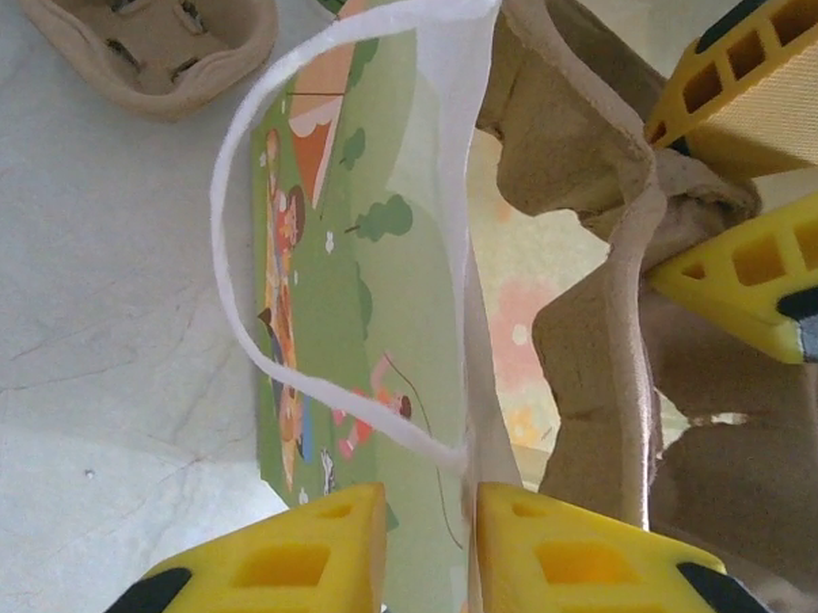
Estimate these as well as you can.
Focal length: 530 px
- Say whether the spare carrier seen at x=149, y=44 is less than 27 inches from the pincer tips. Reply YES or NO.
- YES
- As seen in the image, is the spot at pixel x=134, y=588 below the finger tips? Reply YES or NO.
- YES
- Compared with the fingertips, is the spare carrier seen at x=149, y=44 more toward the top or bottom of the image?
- top
